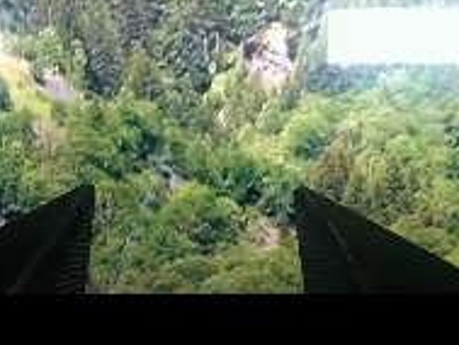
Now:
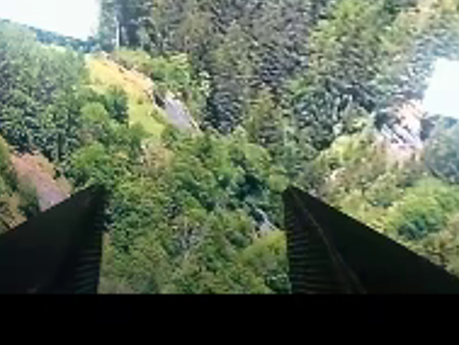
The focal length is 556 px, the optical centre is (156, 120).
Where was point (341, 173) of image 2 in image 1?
[227, 111]
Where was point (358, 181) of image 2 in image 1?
[245, 114]
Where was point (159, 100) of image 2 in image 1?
[38, 80]
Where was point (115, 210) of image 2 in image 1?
[24, 203]
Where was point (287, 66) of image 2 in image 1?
[151, 18]
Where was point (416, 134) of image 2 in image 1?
[285, 56]
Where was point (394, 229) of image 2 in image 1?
[291, 152]
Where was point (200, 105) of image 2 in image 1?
[79, 75]
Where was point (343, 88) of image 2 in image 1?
[208, 27]
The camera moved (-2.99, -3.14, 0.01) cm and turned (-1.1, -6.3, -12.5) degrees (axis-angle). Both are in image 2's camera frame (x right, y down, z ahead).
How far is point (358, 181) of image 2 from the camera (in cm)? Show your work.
Same point in image 1: (245, 114)
Lens distortion: small
With the camera's turn undone = (245, 114) rotated by (1.1, 6.3, 12.5) degrees = (309, 130)
Disparity in y = 130 − 181 = -51 px
Pixels from centre = 130 − 120 = 10 px
Depth = (focal length × move down − pixels from centre × move ahead) ÷ disparity = (556 × (-3.14) − 10 × 0.01) ÷ (-51) = (-1745.84 − 0.1) ÷ (-51) = -1745.94 ÷ (-51) = 34.2 cm
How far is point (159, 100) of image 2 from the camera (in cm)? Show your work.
Same point in image 1: (38, 80)
Lens distortion: small
With the camera's turn undone = (38, 80) rotated by (1.1, 6.3, 12.5) degrees = (112, 52)
Disparity in y = 52 − 100 = -48 px
Pixels from centre = 52 − 120 = -68 px
Depth = (focal length × move down − pixels from centre × move ahead) ÷ disparity = (556 × (-3.14) − (-68) × 0.01) ÷ (-48) = (-1745.84 − (-0.68)) ÷ (-48) = -1745.16 ÷ (-48) = 36.4 cm
